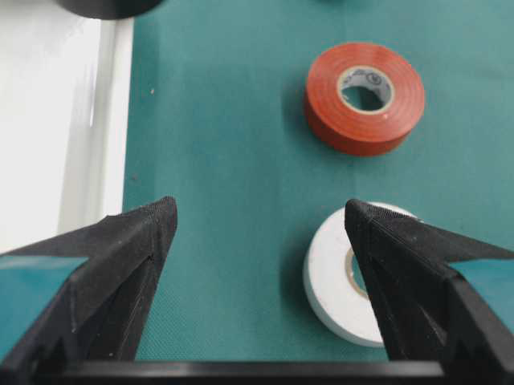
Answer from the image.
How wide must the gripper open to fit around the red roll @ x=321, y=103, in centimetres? 7.4 cm wide.
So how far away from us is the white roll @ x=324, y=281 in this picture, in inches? It's about 10.4 in away.
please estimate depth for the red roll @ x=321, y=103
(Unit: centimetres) It's about 31.1 cm away.
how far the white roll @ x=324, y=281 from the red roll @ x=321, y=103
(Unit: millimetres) About 110 mm, straight-line.
